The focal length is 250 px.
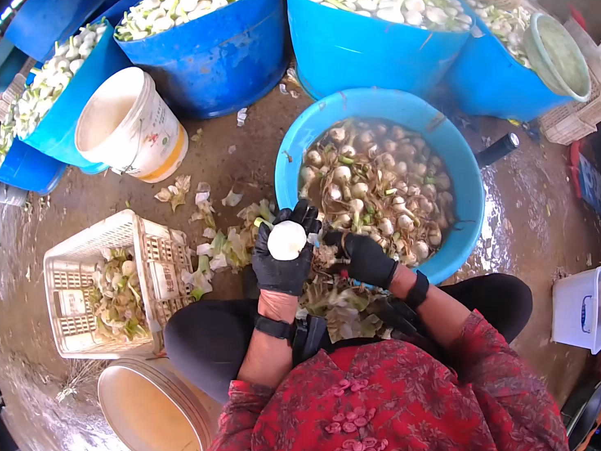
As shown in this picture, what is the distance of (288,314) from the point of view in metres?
0.350

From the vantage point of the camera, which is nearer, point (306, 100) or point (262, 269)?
point (262, 269)

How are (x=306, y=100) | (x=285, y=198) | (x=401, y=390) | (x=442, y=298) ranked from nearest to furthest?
(x=401, y=390), (x=442, y=298), (x=285, y=198), (x=306, y=100)

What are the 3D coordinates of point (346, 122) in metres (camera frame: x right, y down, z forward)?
(0.132, -0.303, 0.690)

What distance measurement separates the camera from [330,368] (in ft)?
0.906

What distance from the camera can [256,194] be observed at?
2.529 ft

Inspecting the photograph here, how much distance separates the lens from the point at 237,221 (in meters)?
0.755

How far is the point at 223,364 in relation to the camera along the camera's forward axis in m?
0.296

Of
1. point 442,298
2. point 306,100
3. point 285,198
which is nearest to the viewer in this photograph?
point 442,298

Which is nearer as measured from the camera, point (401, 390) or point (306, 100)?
point (401, 390)

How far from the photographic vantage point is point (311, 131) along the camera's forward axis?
0.659 meters

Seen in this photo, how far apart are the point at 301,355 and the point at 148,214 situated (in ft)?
2.511

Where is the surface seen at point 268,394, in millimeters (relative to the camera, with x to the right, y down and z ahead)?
(-48, 230, 289)

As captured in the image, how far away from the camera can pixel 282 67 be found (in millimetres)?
843

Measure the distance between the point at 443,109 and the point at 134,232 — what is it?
1.084 metres

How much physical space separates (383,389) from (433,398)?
0.179 ft

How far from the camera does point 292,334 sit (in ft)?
1.115

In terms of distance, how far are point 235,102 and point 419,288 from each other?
81.2cm

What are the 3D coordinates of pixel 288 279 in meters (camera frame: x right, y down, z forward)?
(-0.018, 0.077, 0.356)

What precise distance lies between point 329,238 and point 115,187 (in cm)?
93.6

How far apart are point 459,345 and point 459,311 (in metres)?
0.054

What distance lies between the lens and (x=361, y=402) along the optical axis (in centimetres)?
20.3
